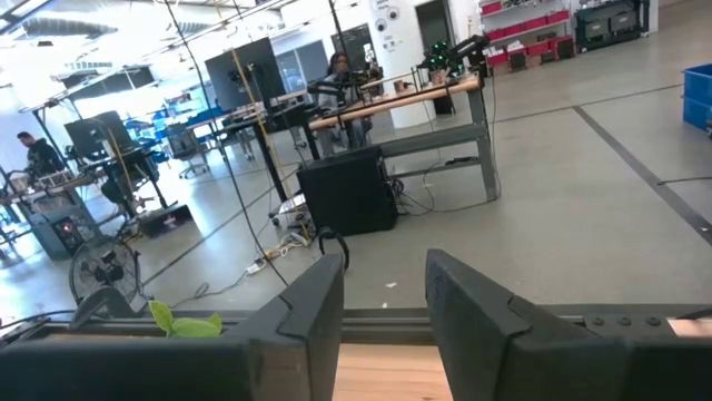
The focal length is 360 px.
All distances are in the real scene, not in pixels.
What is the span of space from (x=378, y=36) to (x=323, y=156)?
1799 millimetres

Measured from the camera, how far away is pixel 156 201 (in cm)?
473.0

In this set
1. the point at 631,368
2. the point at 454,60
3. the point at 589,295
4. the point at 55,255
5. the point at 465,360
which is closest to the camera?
the point at 631,368

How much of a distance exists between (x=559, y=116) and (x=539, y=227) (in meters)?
2.399

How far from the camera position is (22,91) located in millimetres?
4479

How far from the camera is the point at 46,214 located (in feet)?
13.256

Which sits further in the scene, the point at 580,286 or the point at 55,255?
the point at 55,255

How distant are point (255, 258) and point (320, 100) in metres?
1.407

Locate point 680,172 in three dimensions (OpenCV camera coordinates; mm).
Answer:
(2033, -192, 2210)

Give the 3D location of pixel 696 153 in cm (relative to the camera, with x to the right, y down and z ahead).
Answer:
(228.2, -33.1, 236.3)

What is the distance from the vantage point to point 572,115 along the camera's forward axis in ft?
12.541

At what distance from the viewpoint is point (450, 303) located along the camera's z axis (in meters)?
0.086

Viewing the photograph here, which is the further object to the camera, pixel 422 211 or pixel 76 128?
pixel 76 128

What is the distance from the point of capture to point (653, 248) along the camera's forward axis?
65.82 inches

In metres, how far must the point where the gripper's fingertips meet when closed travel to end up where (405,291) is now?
1.907

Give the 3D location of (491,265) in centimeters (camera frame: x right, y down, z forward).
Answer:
(73.8, 33.5, 192.0)

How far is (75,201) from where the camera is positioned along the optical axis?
14.151 feet

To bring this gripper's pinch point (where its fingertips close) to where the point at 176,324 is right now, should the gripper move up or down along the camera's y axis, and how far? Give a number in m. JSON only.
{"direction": "down", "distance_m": 0.067}

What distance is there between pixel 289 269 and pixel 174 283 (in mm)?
1052

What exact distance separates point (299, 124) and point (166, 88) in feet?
10.329

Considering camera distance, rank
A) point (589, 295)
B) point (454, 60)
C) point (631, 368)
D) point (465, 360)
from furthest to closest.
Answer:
1. point (454, 60)
2. point (589, 295)
3. point (465, 360)
4. point (631, 368)

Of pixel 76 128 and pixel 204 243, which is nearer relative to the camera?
pixel 204 243

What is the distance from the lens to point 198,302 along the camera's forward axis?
2534mm

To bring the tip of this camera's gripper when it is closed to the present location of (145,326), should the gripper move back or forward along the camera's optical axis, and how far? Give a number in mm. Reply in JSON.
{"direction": "forward", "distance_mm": 460}

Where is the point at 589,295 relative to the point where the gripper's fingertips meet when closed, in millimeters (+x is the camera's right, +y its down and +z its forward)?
(996, 377, 1412)

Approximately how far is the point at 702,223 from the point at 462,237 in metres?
1.155

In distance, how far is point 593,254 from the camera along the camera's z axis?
5.765 ft
